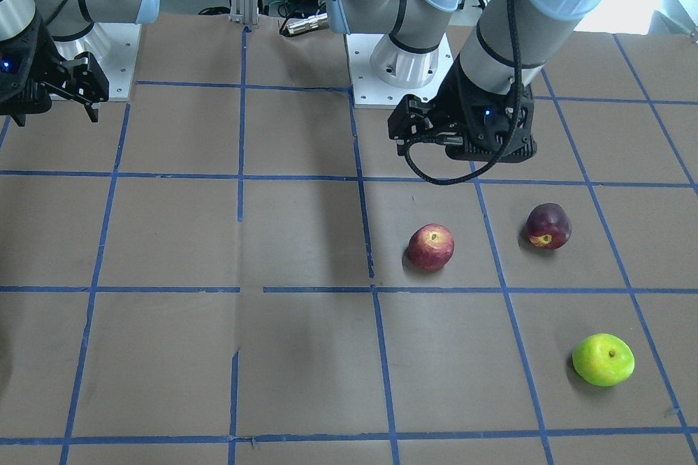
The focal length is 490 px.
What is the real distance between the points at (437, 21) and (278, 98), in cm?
35.7
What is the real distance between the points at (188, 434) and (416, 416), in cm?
35.3
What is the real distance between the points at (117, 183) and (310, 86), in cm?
47.4
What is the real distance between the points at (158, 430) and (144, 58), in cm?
79.2
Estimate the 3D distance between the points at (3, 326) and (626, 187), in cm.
120.5
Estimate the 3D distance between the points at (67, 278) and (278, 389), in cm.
41.0
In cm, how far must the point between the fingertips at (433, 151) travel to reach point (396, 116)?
10.1
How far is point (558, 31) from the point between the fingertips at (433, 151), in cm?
26.4
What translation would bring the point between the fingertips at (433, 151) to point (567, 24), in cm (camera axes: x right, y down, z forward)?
2.5, -6.7, -26.2
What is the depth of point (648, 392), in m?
0.796
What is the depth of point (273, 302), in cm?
84.2
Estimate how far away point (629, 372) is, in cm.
75.0
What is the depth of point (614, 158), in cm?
103.6
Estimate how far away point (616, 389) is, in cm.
79.1
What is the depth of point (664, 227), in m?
0.955
